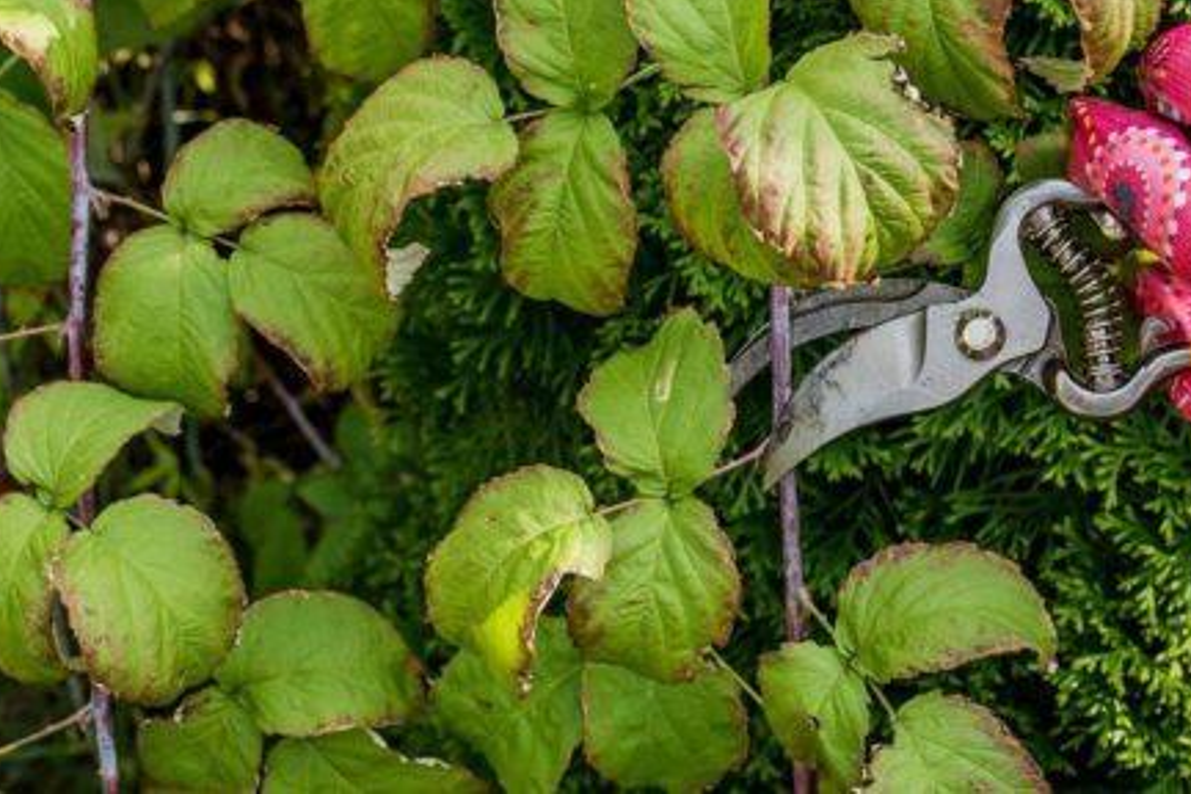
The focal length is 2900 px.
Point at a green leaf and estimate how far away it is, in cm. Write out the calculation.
Position in the image: (839, 161)
Edge pixels: (787, 78), (902, 255)
Apparent size = sqrt((902 - 787)^2 + (255 - 78)^2) = 211 px
Physical size ≈ 5.5 cm
Distance from the camera = focal length * physical size / apparent size = 2900 * 5.5 / 211 = 75.6 cm
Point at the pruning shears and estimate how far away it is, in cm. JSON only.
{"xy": [980, 334], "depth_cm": 84.7}
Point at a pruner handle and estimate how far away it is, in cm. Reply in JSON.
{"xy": [1159, 373], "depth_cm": 83.6}
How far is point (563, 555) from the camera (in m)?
0.811
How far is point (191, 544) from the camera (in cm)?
85.9
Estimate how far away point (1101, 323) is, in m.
0.848
